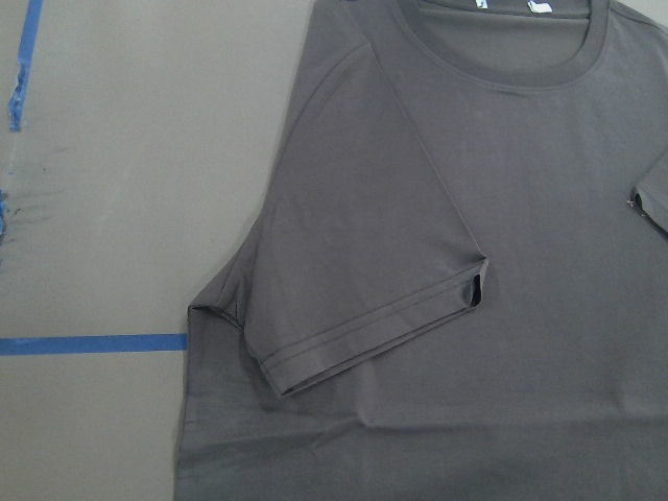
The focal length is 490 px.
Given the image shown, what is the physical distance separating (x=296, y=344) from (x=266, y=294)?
0.037 meters

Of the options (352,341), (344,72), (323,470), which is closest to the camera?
(323,470)

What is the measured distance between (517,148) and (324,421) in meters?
0.248

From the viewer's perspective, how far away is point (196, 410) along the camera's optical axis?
0.285 m

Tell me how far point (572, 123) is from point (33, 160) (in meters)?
0.399

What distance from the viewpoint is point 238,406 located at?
11.37 inches

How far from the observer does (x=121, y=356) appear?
11.41 inches

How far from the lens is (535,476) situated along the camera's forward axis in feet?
0.978

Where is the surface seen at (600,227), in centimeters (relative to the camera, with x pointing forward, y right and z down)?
(36.0, 19.8, -2.0)

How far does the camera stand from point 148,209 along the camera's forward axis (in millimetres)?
322

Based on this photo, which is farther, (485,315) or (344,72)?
(344,72)

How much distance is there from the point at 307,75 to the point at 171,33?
0.107m

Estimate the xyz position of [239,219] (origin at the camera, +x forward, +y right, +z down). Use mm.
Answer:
(329, -64, -23)

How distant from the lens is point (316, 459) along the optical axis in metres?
0.285

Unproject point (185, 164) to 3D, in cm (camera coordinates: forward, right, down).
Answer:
(33.5, -10.3, -6.1)

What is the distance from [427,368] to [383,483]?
7.3 cm

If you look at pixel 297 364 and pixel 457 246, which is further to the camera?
pixel 457 246

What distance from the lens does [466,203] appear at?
35.2cm

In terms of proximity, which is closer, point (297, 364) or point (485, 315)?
point (297, 364)

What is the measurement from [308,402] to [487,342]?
0.124m

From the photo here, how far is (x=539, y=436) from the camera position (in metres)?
0.306

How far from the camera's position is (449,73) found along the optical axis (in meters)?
0.391

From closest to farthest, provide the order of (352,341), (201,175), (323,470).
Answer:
(323,470)
(352,341)
(201,175)
